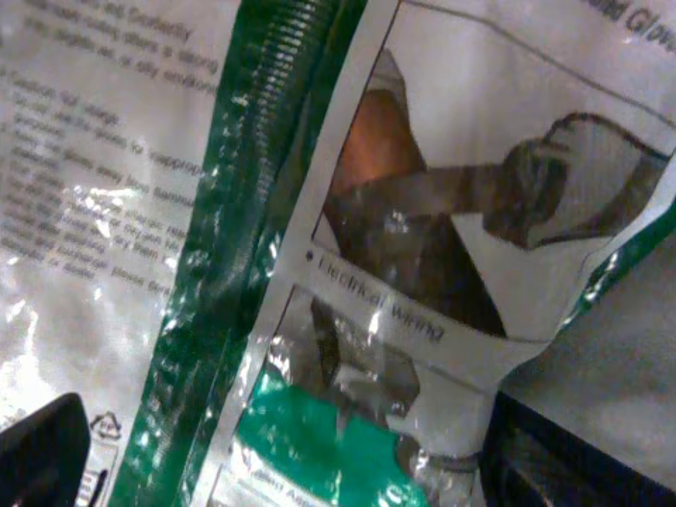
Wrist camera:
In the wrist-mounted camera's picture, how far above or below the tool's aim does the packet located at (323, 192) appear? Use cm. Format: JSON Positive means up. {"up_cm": 4.7}
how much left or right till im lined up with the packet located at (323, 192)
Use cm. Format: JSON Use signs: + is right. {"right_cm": 0.7}
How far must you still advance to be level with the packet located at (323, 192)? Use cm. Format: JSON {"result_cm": 0.6}
